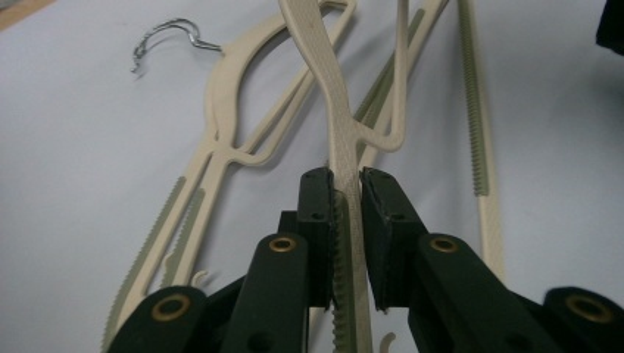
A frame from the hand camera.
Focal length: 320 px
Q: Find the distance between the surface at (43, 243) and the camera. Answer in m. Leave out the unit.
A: 0.184
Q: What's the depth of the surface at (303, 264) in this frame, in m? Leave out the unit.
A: 0.066
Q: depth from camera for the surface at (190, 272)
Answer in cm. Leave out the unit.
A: 16.2
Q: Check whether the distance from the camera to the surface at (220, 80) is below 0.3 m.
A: yes
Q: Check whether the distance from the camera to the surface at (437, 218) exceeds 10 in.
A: no
